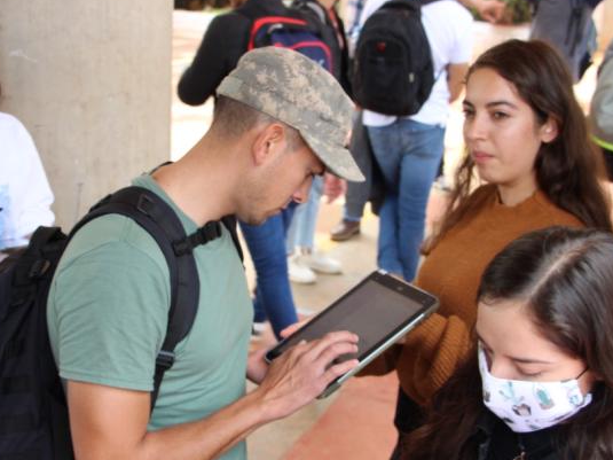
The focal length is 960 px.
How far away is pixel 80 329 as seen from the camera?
5.57 ft

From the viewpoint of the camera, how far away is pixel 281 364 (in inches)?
79.5

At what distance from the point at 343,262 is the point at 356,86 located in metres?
1.92

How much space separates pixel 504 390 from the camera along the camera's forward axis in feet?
5.97

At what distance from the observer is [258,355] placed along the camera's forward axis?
7.68 ft

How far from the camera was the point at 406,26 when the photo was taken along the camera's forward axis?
4.90 m

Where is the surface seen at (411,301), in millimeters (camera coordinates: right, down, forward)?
(249, 168, 2282)

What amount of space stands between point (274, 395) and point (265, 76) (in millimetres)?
635

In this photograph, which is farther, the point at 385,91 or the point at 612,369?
the point at 385,91

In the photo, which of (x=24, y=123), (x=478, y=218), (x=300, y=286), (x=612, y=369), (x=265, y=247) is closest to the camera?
(x=612, y=369)

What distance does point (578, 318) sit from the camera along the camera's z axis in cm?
178

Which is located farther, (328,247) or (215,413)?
(328,247)

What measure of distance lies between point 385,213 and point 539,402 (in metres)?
3.66

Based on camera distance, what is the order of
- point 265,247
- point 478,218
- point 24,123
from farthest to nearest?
point 265,247, point 24,123, point 478,218

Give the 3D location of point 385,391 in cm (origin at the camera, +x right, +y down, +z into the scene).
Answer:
(40, 82, 491)

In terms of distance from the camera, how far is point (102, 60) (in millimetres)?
3254

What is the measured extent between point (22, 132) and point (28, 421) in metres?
1.44

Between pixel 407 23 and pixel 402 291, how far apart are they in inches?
113

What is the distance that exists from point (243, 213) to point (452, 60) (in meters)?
3.50

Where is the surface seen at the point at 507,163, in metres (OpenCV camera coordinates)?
(0.54, -0.18, 2.58)

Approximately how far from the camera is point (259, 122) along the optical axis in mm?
1911

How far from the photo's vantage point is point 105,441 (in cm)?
172
